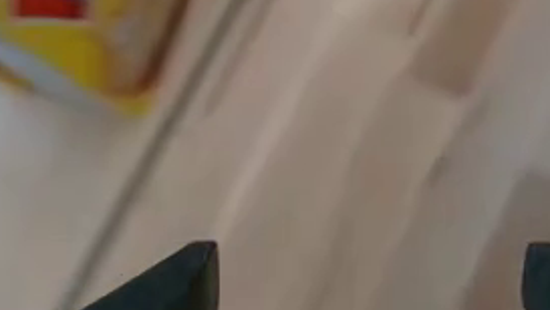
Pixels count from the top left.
Please determine whether the spot at pixel (33,41) is closer to the camera than the spot at pixel (270,192).
Yep.

Please determine whether the spot at pixel (494,224) is closer to the camera than the spot at pixel (59,53).
Nope.

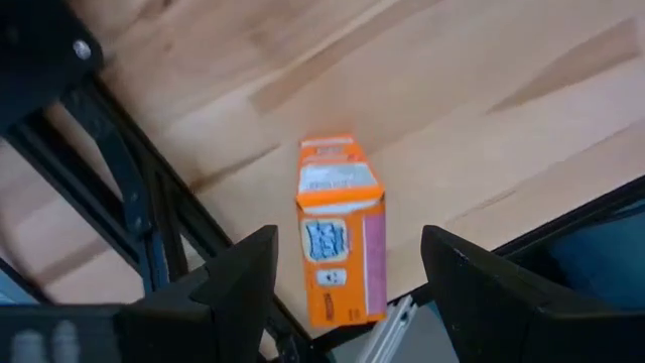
Please determine whether the spot at pixel (156,173) is closer to the camera than the spot at pixel (603,200).
Yep.

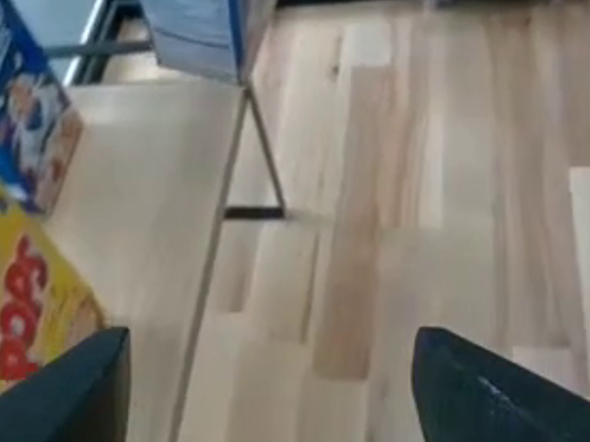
Please determine whether the spot at pixel (39,18) is closer to the camera than the spot at pixel (387,218).
Nope.

